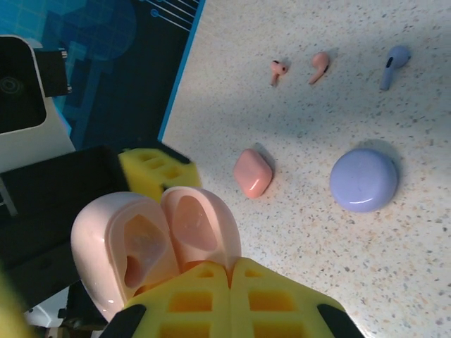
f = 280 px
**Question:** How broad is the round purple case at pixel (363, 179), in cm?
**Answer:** Around 4.7 cm across.

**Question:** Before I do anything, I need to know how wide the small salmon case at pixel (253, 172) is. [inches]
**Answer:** That'd be about 1.8 in.

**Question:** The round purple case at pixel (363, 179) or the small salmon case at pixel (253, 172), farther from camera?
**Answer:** The small salmon case is further.

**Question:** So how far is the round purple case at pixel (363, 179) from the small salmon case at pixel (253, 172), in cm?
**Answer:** It comes to 13.1 cm.

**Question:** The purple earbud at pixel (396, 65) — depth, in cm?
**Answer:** The camera is 20.7 cm from the purple earbud at pixel (396, 65).

